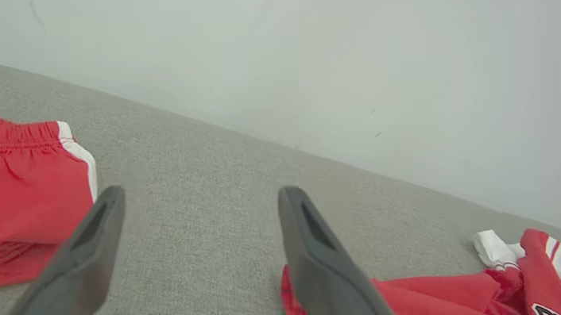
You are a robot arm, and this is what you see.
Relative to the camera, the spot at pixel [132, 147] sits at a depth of 33 centimeters.
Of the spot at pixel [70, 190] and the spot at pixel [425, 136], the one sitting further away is the spot at pixel [425, 136].
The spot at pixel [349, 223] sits 37 centimeters from the camera.
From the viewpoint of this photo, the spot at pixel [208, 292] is 24 centimeters away.
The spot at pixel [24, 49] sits 52 centimeters from the camera.
